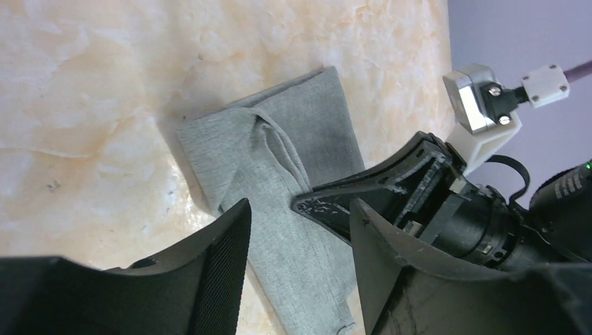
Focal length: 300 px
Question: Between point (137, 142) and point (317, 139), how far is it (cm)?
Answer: Around 16.2cm, point to point.

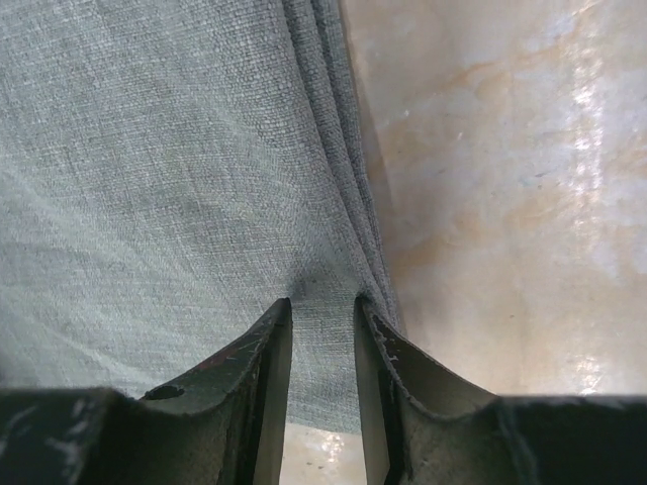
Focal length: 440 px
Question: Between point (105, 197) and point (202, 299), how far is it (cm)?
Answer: Around 5.0cm, point to point.

